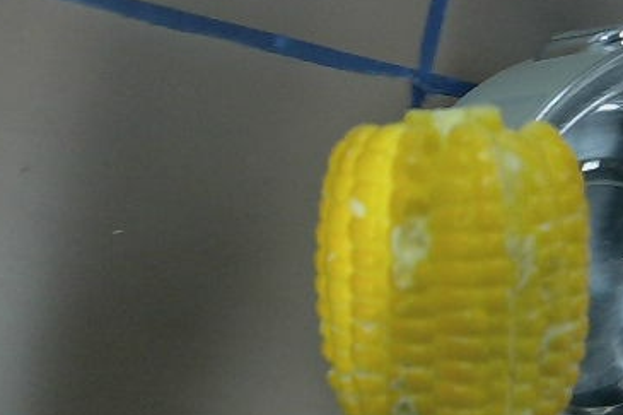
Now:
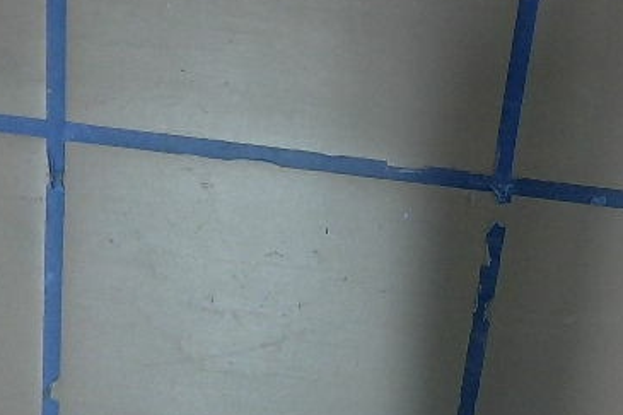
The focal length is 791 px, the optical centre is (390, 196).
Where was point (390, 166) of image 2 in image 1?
out of view
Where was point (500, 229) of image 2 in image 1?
out of view
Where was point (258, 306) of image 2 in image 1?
out of view
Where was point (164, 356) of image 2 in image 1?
out of view
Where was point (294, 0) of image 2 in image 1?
out of view
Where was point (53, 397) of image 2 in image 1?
out of view
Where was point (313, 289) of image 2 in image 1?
out of view
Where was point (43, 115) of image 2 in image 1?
out of view
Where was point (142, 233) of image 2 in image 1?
out of view
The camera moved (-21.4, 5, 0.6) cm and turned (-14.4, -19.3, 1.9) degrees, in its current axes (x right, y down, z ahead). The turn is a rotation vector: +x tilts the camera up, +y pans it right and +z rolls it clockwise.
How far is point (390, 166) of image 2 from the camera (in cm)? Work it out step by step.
Same point in image 1: out of view, so can't triangulate
Depth ~ 42.5 cm
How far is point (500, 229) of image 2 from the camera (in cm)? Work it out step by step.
Same point in image 1: out of view, so can't triangulate
Depth ~ 43.3 cm
